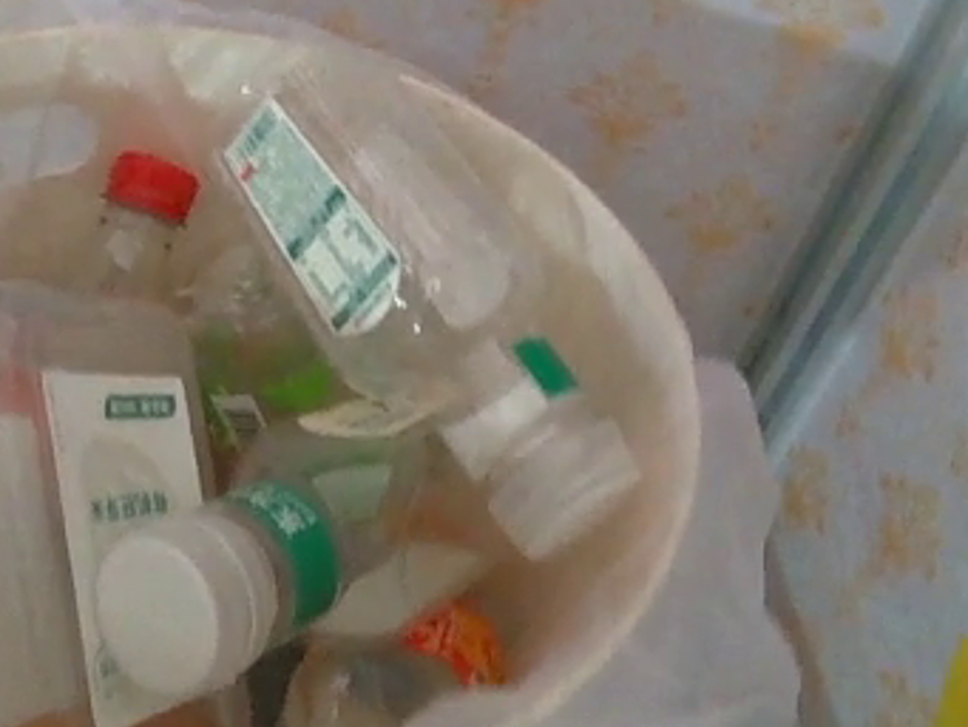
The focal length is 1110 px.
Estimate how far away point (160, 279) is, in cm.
39.4
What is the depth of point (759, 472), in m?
0.282
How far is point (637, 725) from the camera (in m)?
0.211
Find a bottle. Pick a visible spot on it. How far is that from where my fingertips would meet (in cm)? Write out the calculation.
Where the fingertips would meet: at (387, 683), depth ≈ 9.3 cm
Bottle: at (350, 700), depth ≈ 29.6 cm
Forward = object depth - fingertip depth = 29.6 - 9.3 = 20.3 cm
Right of the fingertips ≈ -0.9 cm
Down from the fingertips ≈ 8.1 cm
Straight-line distance = √(forward² + right² + down²) = √(20.3² + (-0.9)² + 8.1²) = 21.9 cm
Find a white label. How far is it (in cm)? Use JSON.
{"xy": [344, 259], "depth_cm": 31.2}
